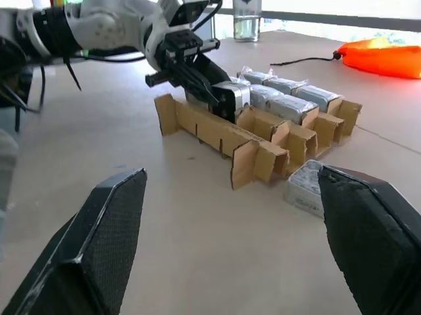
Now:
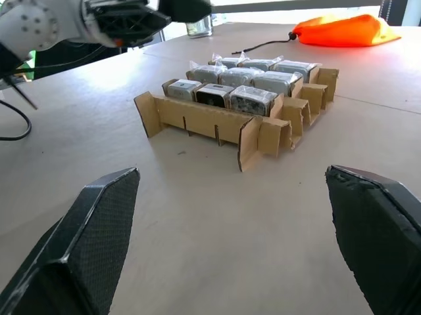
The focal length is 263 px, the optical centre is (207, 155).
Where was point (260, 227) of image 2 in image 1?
[228, 246]
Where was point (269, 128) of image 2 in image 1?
[265, 154]
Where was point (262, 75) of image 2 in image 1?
[279, 98]
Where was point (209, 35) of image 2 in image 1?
[254, 41]
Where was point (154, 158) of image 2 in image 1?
[162, 158]
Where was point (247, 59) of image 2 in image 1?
[274, 77]
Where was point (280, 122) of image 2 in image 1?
[277, 150]
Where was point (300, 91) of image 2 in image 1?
[314, 121]
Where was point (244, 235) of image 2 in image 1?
[211, 250]
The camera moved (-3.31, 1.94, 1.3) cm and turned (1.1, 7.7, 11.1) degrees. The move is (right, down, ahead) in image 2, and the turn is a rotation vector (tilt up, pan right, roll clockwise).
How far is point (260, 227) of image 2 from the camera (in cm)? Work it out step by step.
Same point in image 1: (228, 246)
Lens distortion: small
With the camera's turn undone = (228, 246) rotated by (-1.1, -7.7, -11.1) degrees = (210, 249)
Parallax in x = 210 - 260 = -50 px
Pixels from centre = 210 - 207 = 3 px
Depth = (focal length × move right - pixels from centre × move ahead) / parallax = (263 × (-3.31) - 3 × 1.3) / (-50) = (-870.53 - 3.9) / (-50) = -874.43 / (-50) = 17.5 cm
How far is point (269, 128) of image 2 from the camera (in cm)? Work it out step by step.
Same point in image 1: (265, 154)
Lens distortion: small
With the camera's turn undone = (265, 154) rotated by (-1.1, -7.7, -11.1) degrees = (228, 151)
Parallax in x = 228 - 269 = -41 px
Pixels from centre = 228 - 207 = 21 px
Depth = (focal length × move right - pixels from centre × move ahead) / parallax = (263 × (-3.31) - 21 × 1.3) / (-41) = (-870.53 - 27.3) / (-41) = -897.83 / (-41) = 21.9 cm
